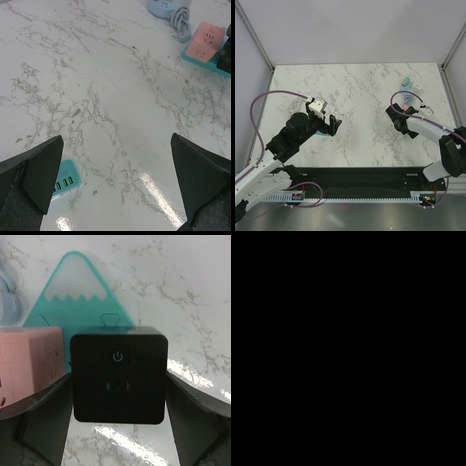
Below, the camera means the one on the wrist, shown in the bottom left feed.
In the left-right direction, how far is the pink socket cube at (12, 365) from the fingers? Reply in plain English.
Best guess: 70 millimetres to the left.

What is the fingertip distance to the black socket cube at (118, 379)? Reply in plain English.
25 millimetres away.

